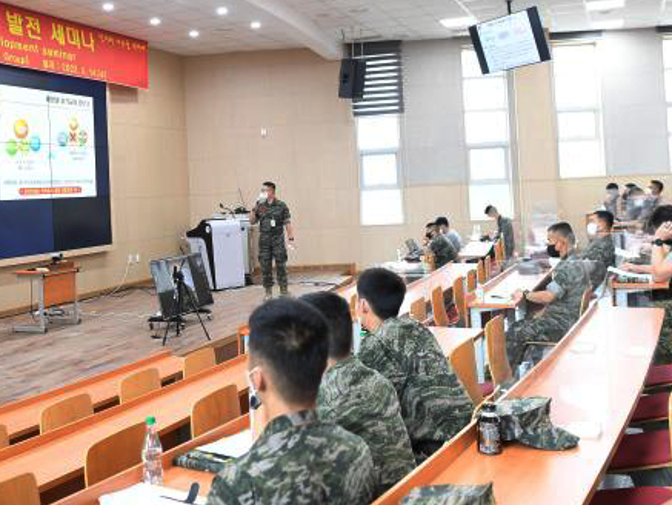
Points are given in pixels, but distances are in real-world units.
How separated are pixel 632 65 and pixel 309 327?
1396 cm

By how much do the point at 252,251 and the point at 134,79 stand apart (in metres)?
3.61

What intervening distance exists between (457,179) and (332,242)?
8.34 feet

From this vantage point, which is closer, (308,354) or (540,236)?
(308,354)

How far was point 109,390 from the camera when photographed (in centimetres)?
433

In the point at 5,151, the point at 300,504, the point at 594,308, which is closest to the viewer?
the point at 300,504

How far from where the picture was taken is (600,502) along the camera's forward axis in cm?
274

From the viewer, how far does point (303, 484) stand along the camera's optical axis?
1.75 metres

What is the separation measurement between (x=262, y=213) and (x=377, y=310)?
711 cm

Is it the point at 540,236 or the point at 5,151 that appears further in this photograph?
the point at 540,236

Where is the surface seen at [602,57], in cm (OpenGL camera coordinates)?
(494, 362, -1429)

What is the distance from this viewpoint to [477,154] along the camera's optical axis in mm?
14013

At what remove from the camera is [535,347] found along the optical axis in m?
5.85

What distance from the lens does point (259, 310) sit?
2045 mm

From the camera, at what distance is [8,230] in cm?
952

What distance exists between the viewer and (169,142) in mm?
13268

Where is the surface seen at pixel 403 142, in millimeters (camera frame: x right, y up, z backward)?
(1233, 2015, -13873)

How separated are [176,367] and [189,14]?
690 cm

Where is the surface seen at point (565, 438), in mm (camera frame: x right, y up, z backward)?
(791, -642, -2659)

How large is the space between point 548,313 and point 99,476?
12.9 ft

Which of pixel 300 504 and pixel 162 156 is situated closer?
pixel 300 504

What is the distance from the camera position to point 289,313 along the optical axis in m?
1.98

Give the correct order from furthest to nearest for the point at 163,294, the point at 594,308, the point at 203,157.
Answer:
the point at 203,157 → the point at 163,294 → the point at 594,308
